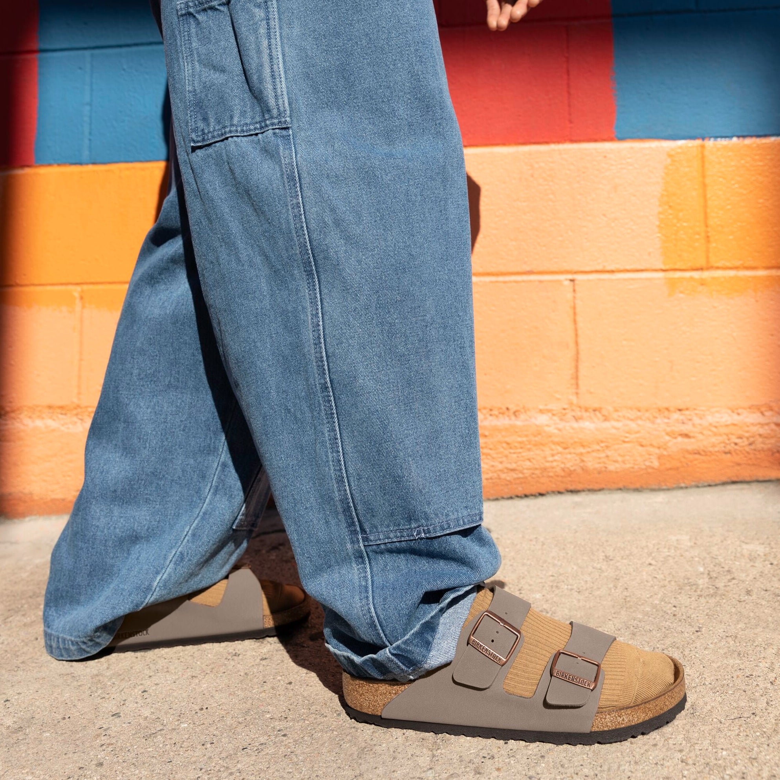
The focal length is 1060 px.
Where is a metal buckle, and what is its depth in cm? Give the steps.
Location: (485, 647)
Opposite edges: (480, 614), (506, 661)
Size in pixels = √((506 − 480)² + (661 − 614)²) = 54 px
Actual size ≈ 4.2 cm
Depth = focal length × actual size ÷ size in pixels = 1060 × 4.2 ÷ 54 = 82.4 cm
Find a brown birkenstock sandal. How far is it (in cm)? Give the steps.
Location: (528, 682)
Opposite edges: (343, 685), (682, 680)
Size in pixels = √((682 − 343)² + (685 − 680)²) = 339 px
Actual size ≈ 26.4 cm
Depth = focal length × actual size ÷ size in pixels = 1060 × 26.4 ÷ 339 = 82.5 cm
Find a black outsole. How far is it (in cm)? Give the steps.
Location: (529, 734)
Opposite edges: (346, 713), (669, 722)
Size in pixels = √((669 − 346)² + (722 − 713)²) = 323 px
Actual size ≈ 25.0 cm
Depth = focal length × actual size ÷ size in pixels = 1060 × 25.0 ÷ 323 = 82.0 cm
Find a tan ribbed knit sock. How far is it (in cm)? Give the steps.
Location: (615, 665)
Opposite edges: (465, 620), (668, 685)
Size in pixels = √((668 − 465)² + (685 − 620)²) = 213 px
Actual size ≈ 16.8 cm
Depth = focal length × actual size ÷ size in pixels = 1060 × 16.8 ÷ 213 = 83.6 cm
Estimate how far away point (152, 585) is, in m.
0.943
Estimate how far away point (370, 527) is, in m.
0.801
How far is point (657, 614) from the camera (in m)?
1.005
